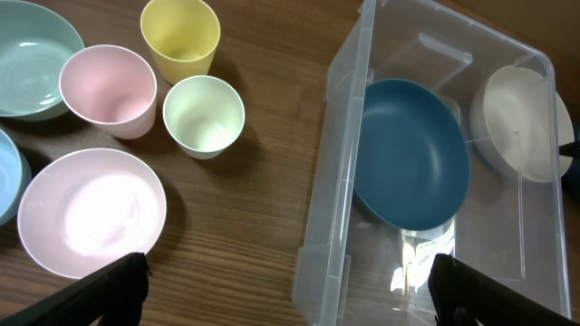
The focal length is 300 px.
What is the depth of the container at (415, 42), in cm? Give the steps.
Real size ≈ 28.1 cm
Opposite edges: (318, 163), (558, 161)
Size in pixels = √((558 - 318)² + (163 - 161)²) = 240 px
Depth = focal length × real size / size in pixels = 300 × 28.1 / 240 = 35.1 cm
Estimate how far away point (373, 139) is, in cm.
40.4
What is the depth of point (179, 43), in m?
0.363
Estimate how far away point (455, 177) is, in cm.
38.2
